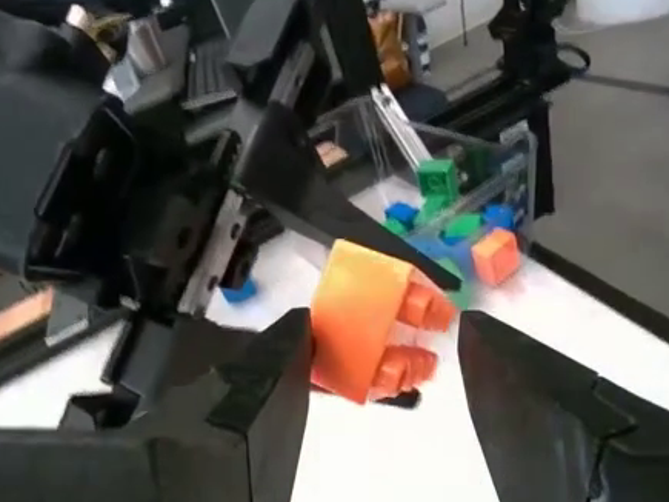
The picture puts the point at column 351, row 436 at a depth of 34.7 cm.
Out of the point at column 232, row 293 and the point at column 612, row 28, the one further from the camera is the point at column 612, row 28.
Taking depth into account, the point at column 489, row 356 and the point at column 351, row 436 are 28.4 cm apart.
The Euclidean distance from the point at column 663, row 59 to the point at column 231, row 271 measures 274.9 cm.
In this image, the depth of the point at column 663, row 59 is roughly 228.0 cm.
Looking through the camera, the point at column 489, row 356 is about 8.6 cm away.
The distance from the camera to the point at column 608, row 37 is 265.6 cm.
